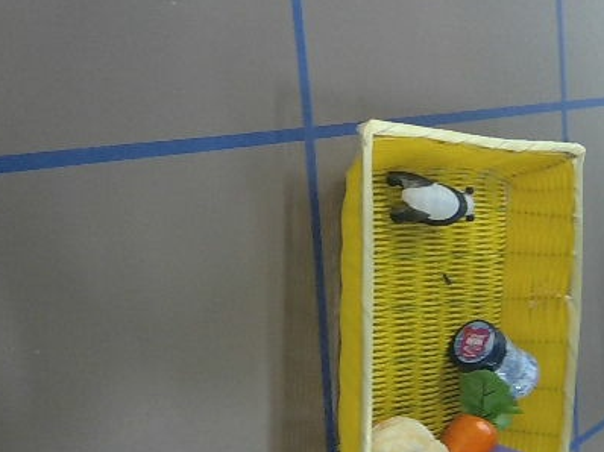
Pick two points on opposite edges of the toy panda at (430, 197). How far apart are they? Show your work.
Real size ≈ 3.6 cm
Edges: (428, 223), (432, 181)
Size in the image = sqrt((432 - 428)^2 + (223 - 181)^2) = 42 px
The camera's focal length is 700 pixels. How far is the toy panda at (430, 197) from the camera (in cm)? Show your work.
Distance from the camera = focal length * real size / size in the image = 700 * 3.6 / 42 = 60.0 cm
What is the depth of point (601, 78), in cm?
85.4
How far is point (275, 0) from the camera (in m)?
0.53
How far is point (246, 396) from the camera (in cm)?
52.1
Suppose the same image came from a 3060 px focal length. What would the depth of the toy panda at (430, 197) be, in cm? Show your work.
Distance from the camera = focal length * real size / size in the image = 3060 * 3.6 / 42 = 262.3 cm
